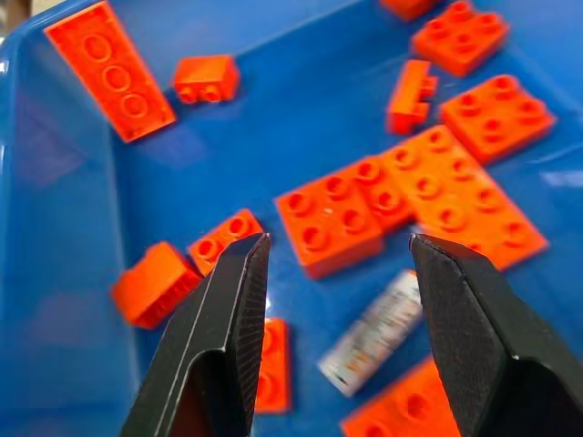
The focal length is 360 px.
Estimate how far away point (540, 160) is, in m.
0.145
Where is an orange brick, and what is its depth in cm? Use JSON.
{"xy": [496, 118], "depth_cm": 14.7}
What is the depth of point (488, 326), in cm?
6.2
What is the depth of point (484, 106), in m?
0.153
